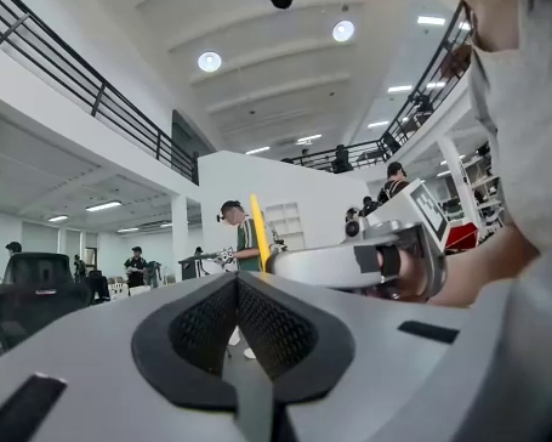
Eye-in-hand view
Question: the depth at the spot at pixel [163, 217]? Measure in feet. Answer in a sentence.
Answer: I'd estimate 17.6 ft.

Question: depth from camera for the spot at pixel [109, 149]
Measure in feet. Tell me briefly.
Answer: 5.2 ft, roughly.

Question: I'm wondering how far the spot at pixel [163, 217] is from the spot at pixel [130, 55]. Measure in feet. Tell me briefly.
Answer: Straight line: 15.7 ft.

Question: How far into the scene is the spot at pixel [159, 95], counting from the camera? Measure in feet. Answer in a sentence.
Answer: It's roughly 9.9 ft from the lens.

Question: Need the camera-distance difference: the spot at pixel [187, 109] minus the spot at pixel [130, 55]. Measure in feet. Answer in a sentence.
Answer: The spot at pixel [187, 109] sits 6.9 ft further back.

